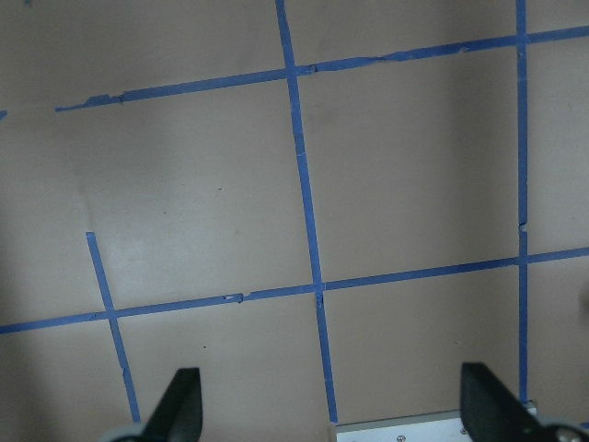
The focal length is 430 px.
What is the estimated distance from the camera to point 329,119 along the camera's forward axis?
1.487 ft

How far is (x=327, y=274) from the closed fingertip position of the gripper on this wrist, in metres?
0.336

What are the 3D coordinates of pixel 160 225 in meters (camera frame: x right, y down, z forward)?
(-0.152, 0.005, 0.478)

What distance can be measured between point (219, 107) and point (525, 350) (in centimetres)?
46.0

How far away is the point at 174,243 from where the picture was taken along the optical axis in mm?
484

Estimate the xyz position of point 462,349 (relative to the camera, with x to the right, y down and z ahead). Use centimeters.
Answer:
(20.2, 15.6, 52.0)

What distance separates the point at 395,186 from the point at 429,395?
271mm

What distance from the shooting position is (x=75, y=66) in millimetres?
437

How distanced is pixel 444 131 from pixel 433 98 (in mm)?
37

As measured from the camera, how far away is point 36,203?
18.52 inches

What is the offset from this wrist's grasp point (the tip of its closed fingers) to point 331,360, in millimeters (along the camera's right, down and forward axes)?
(31, 113, 362)

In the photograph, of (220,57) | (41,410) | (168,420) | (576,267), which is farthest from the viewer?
(41,410)

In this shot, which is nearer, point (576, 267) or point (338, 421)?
point (576, 267)

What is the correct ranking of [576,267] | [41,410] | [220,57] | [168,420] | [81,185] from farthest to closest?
[41,410] → [576,267] → [81,185] → [220,57] → [168,420]

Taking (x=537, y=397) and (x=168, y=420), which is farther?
(x=537, y=397)

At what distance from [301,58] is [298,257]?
0.214 m

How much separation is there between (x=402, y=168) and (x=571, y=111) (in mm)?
187

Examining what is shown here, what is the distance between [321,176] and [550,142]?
25.0cm

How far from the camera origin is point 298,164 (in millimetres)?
464

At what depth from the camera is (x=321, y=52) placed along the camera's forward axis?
1.433 ft

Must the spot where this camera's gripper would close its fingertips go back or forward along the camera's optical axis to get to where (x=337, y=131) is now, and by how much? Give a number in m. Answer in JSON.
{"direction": "forward", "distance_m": 0.296}

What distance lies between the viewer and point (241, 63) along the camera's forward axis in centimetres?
43.8

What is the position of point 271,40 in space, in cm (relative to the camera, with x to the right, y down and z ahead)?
(-2.5, -18.2, 43.4)

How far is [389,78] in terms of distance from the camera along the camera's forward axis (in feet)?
1.457

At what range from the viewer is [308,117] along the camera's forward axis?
17.81 inches

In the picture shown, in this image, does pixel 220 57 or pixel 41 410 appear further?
pixel 41 410

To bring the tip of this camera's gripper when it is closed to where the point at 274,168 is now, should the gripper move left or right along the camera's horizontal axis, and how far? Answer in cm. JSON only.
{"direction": "left", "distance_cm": 3.5}
